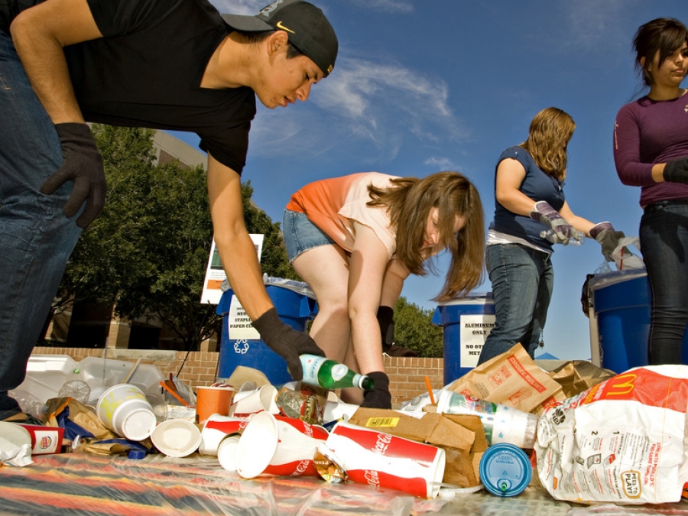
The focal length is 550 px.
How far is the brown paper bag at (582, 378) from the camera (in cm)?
201.8
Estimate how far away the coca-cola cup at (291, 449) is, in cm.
135.8
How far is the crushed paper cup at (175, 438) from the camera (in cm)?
159.1
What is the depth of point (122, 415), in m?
1.669
